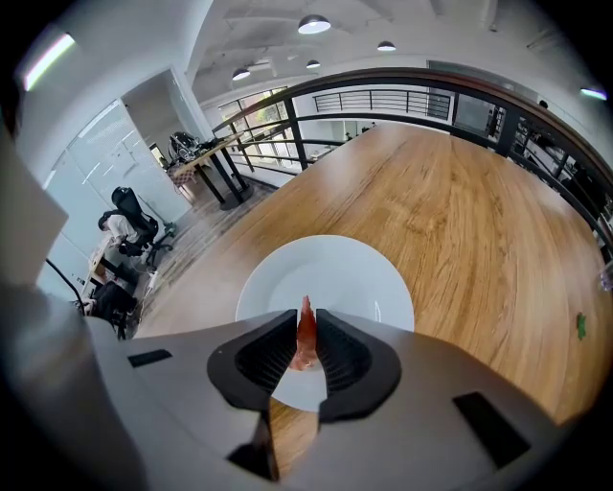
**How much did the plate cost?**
Can't tell from the photo.

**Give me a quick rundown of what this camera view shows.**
A gripper is holding a small pinkish-orange item over a round plate on a wooden tabletop. Behind it is an office-like space with a dark railing, hanging ceiling lamps and a glass partition. On the left there's a desk area with a black office chair.

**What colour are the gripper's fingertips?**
Black.

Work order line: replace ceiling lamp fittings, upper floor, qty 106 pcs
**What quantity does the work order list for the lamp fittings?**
106 pcs

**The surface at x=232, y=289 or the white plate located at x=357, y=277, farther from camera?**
surface at x=232, y=289

